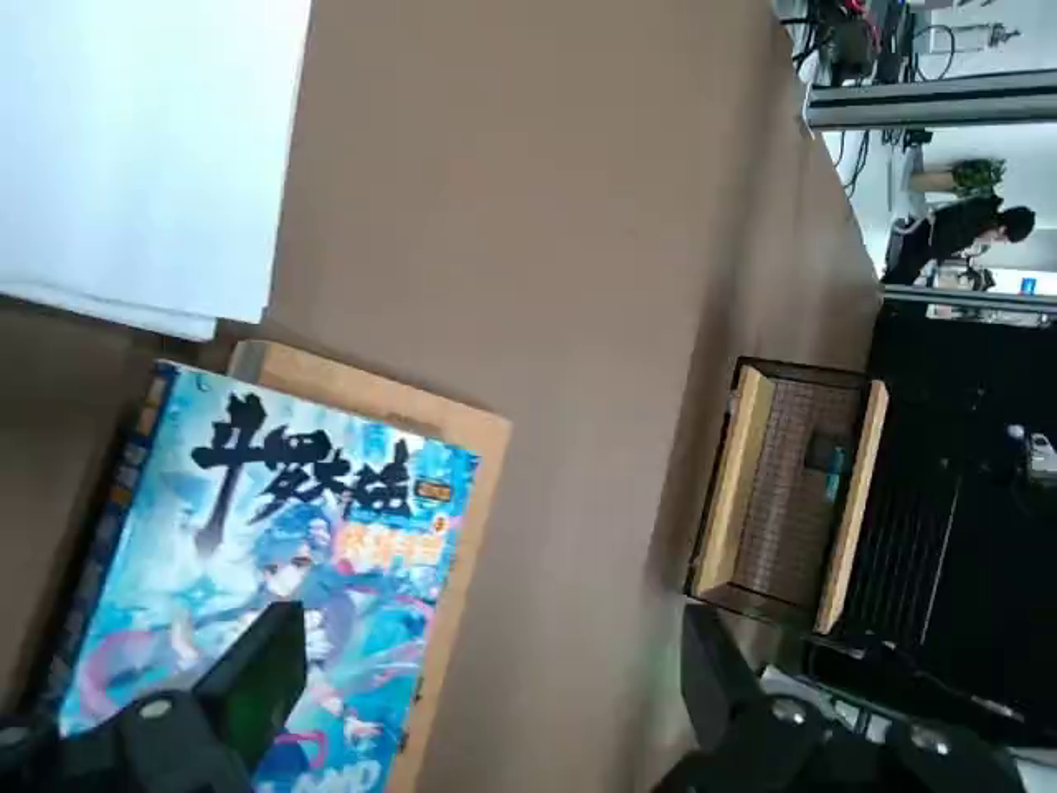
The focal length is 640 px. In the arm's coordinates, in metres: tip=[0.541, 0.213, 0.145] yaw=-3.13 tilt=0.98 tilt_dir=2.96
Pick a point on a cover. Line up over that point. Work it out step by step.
Cover: at (271, 546)
Spot straight below the gripper: (248, 506)
Offset right in the picture: about 0.006 m
Offset up in the picture: about -0.018 m
Picture right, in the arm's axes = (cos(yaw), sin(yaw)) = (cos(-3.13), sin(-3.13)) = (-1.000, -0.012)
Picture up, in the arm's axes = (-sin(yaw), cos(yaw)) = (0.012, -1.000)
Move = offset right * picture right + offset up * picture up = 0.006 * (-1.000, -0.012) + (-0.018) * (0.012, -1.000) = (-0.006, 0.018) m
Goal = tip + move = (0.541, 0.213) + (-0.006, 0.018) = (0.535, 0.231) m
Length of the move = sqrt((-0.006)^2 + 0.018^2) = 0.019 m
Already lined up (within 0.02 m)? 0.019 < 0.02, so yes
